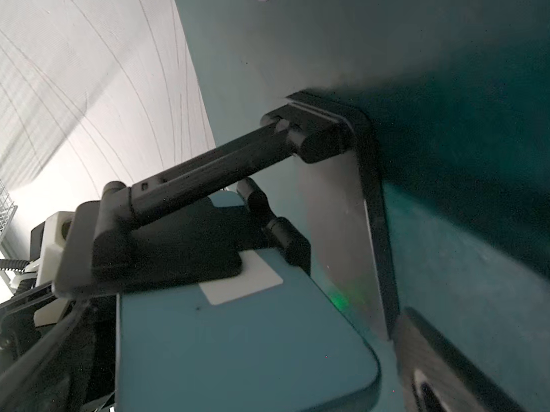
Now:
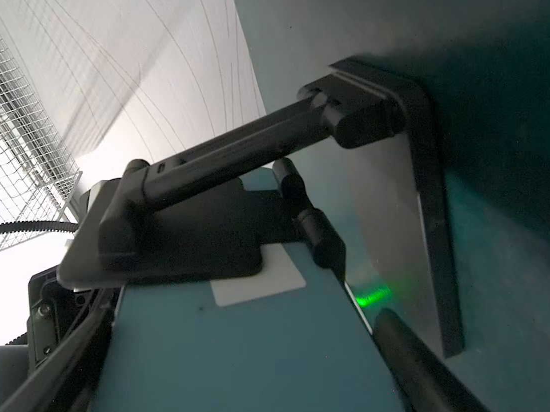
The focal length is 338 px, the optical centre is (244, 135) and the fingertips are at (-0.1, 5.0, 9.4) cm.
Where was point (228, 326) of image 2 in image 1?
[221, 321]
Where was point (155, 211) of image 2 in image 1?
[141, 225]
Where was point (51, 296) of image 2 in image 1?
[11, 328]
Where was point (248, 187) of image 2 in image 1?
[217, 205]
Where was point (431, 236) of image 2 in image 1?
[375, 231]
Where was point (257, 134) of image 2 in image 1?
[230, 155]
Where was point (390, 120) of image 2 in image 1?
[342, 140]
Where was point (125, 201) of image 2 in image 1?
[115, 217]
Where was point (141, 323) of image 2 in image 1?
[141, 325]
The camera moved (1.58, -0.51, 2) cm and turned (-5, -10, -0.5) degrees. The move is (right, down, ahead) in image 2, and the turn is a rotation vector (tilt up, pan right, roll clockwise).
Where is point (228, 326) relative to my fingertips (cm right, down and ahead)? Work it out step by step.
Same point in image 1: (221, 321)
Lens distortion: small
Without the rotation = (221, 321) rotated by (5, 10, 0.5) degrees = (278, 285)
Disparity in x = 278 − 228 = 50 px
Pixels from centre = 278 − 244 = 34 px
Depth = (focal length × move right − pixels from centre × move ahead) / disparity = (338 × 1.58 − 34 × 2) / 50 = (534.04 − 68) / 50 = 466.04 / 50 = 9.3 cm
Right of the camera ≈ -0.4 cm
Down from the camera ≈ 5.0 cm
Offset = (right, down, depth) − fingertips = (-0.4, 5.0, 9.3) − (-0.1, 5.0, 9.4) = (-0.3, 0.0, -0.1) cm
Between the fingers? yes
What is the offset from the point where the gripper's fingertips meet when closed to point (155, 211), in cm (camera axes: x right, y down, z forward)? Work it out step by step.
Same point in image 1: (141, 225)
Lens distortion: small
Without the rotation = (141, 225) rotated by (5, 10, 0.5) degrees = (204, 191)
Disparity in x = 204 − 155 = 49 px
Pixels from centre = 204 − 244 = -40 px
Depth = (focal length × move right − pixels from centre × move ahead) / disparity = (338 × 1.58 − (-40) × 2) / 49 = (534.04 − (-80)) / 49 = 614.04 / 49 = 12.5 cm
Right of the camera ≈ -3.3 cm
Down from the camera ≈ 2.6 cm
Offset = (right, down, depth) − fingertips = (-3.3, 2.6, 12.5) − (-0.1, 5.0, 9.4) = (-3.2, -2.4, 3.1) cm
Between the fingers? no
